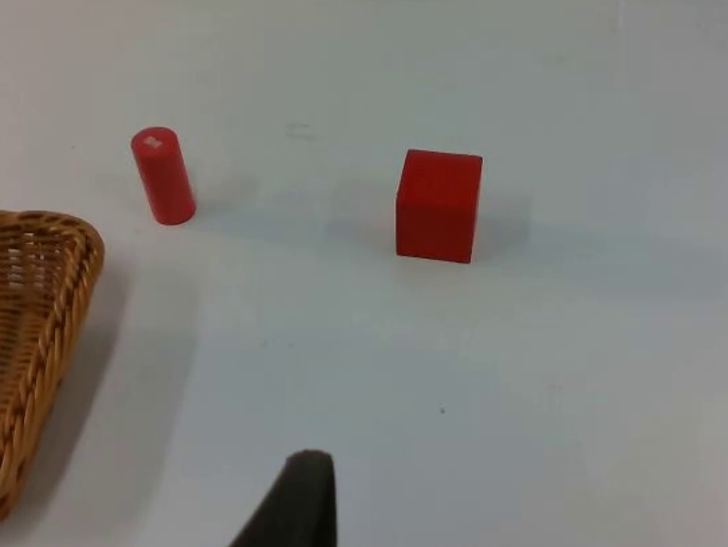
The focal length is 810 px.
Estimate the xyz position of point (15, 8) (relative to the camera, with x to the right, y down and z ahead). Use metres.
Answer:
(-0.307, -0.234, 0.734)

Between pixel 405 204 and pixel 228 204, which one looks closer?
pixel 405 204

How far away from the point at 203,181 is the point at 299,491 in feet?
1.620

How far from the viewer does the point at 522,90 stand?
63.4 cm

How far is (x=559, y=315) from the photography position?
48.6cm

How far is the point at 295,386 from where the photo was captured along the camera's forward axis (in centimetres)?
45.8

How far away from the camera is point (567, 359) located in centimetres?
46.5

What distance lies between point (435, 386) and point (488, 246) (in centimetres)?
11.5

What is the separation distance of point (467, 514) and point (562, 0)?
19.24 inches

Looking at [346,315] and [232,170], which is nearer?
[346,315]

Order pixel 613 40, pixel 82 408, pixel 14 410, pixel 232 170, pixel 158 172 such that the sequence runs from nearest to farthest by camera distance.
1. pixel 14 410
2. pixel 82 408
3. pixel 158 172
4. pixel 232 170
5. pixel 613 40

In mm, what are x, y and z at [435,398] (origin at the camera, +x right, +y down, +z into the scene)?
(39, 69, 450)

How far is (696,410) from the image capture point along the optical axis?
1.443ft

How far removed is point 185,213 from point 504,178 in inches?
8.61

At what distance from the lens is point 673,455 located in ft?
1.387

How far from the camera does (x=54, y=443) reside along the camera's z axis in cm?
44.0

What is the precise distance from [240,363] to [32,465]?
0.393 ft

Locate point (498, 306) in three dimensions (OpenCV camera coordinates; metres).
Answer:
(0.081, 0.020, 0.492)

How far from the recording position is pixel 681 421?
0.436 metres

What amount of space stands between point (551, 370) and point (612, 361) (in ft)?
0.115

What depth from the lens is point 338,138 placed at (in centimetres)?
60.3

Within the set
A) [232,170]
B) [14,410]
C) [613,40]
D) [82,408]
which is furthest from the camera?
[613,40]

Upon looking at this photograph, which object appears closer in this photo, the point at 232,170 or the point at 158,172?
the point at 158,172
